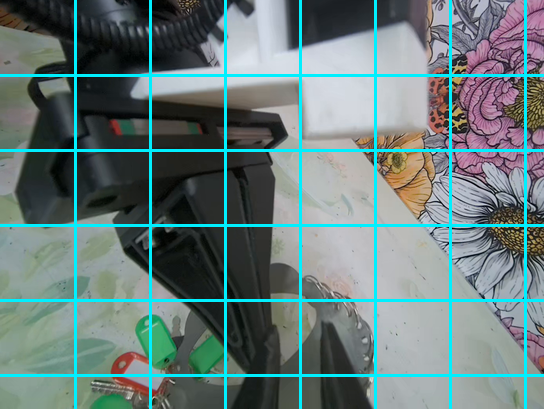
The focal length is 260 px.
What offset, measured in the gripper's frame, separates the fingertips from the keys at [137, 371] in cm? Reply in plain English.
I'd say 13.1 centimetres left, 13.6 centimetres down and 6.9 centimetres forward.
